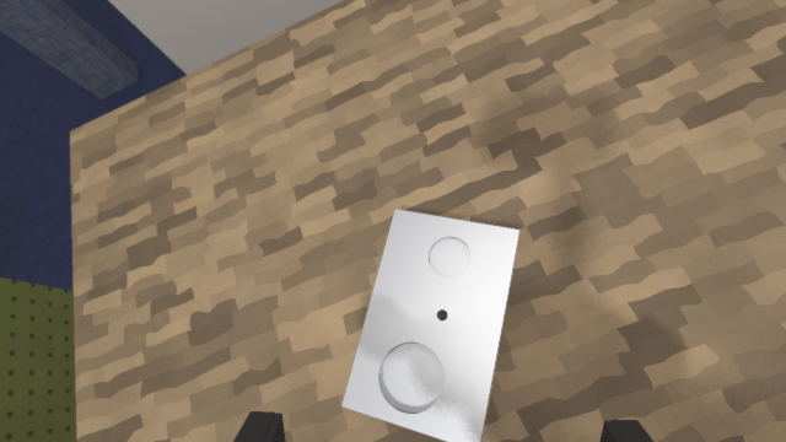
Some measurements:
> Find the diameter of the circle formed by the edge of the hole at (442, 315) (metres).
0.006
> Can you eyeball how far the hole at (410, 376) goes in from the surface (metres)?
0.007
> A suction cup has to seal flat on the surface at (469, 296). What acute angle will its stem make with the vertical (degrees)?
0
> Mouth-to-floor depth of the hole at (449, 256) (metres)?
0.004
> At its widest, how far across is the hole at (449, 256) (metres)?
0.023
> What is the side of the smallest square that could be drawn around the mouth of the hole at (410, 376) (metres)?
0.034
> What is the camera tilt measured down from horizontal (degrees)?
66
